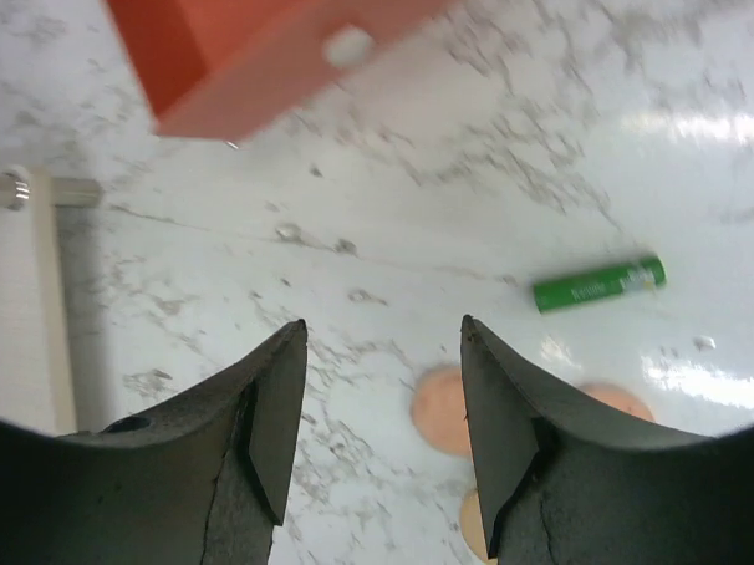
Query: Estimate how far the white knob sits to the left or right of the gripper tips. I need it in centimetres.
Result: 1.5 cm to the left
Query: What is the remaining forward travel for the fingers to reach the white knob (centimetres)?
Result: Roughly 13.2 cm
